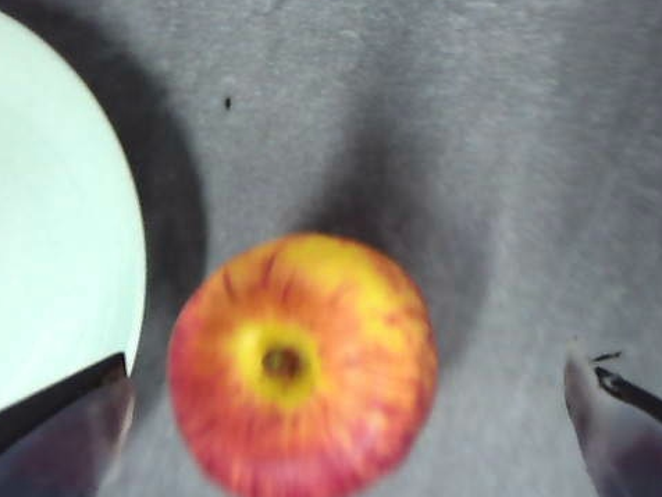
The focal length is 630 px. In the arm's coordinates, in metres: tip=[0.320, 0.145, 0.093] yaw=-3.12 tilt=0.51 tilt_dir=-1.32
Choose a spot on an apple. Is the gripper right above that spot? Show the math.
Apple: pixel (302, 357)
Spot straight below the gripper: (360, 367)
Offset right in the image ≈ -0.015 m
Offset up in the image ≈ 0.001 m
Image right, in the arm's axes = (cos(yaw), sin(yaw)) = (cos(-3.12), sin(-3.12)) = (-1.000, -0.022)
Image up, in the arm's axes = (-sin(yaw), cos(yaw)) = (0.022, -1.000)
Move = offset right × image right + offset up × image up = -0.015 × (-1.000, -0.022) + 0.001 × (0.022, -1.000) = (0.015, -0.001) m
Target = tip + move = (0.320, 0.145) + (0.015, -0.001) = (0.335, 0.144) m
Length of the move = √(0.015² + (-0.001)²) = 0.015 m
Lined up (within 0.02 m)? 0.015 < 0.02, so yes
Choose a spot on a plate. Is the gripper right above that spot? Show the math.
Plate: pixel (24, 248)
Spot straight below the gripper: (360, 367)
Offset right in the image ≈ -0.127 m
Offset up in the image ≈ 0.036 m
Image right, in the arm's axes = (cos(yaw), sin(yaw)) = (cos(-3.12), sin(-3.12)) = (-1.000, -0.022)
Image up, in the arm's axes = (-sin(yaw), cos(yaw)) = (0.022, -1.000)
Move = offset right × image right + offset up × image up = -0.127 × (-1.000, -0.022) + 0.036 × (0.022, -1.000) = (0.128, -0.033) m
Target = tip + move = (0.320, 0.145) + (0.128, -0.033) = (0.448, 0.112) m
Length of the move = √(0.128² + (-0.033)²) = 0.132 m
Lined up (within 0.02 m)? 0.132 ≥ 0.02, so no
